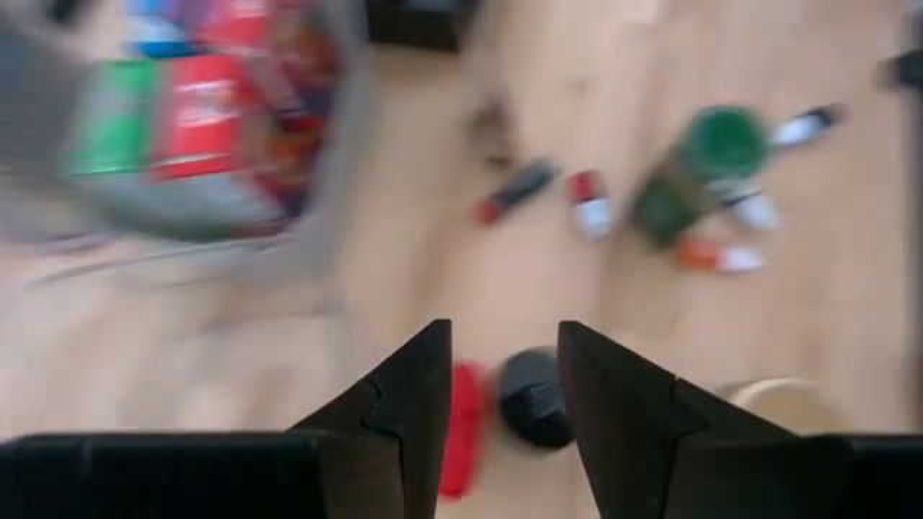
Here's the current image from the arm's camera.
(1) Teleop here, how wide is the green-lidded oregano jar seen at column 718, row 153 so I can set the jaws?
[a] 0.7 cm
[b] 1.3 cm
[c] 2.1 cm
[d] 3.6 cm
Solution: [d] 3.6 cm
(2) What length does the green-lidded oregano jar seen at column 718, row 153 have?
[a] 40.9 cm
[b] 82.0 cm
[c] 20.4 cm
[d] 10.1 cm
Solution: [d] 10.1 cm
